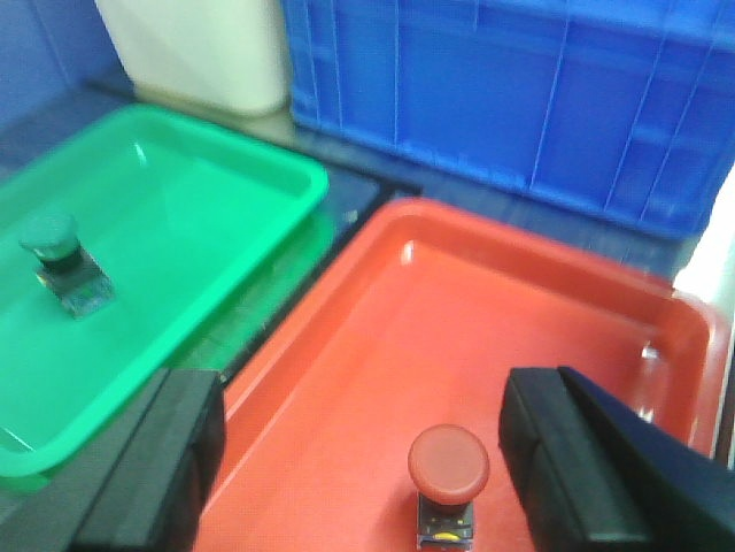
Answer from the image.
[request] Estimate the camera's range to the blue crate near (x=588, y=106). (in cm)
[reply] 44.3 centimeters
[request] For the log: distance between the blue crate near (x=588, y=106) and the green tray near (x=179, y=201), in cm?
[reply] 36.5 centimeters
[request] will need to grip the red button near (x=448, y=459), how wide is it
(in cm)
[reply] 3.7 centimeters
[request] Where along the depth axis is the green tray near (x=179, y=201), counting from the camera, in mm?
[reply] 532 millimeters
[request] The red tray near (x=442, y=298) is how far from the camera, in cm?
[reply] 43.5 centimeters
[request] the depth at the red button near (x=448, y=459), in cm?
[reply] 26.6 centimeters
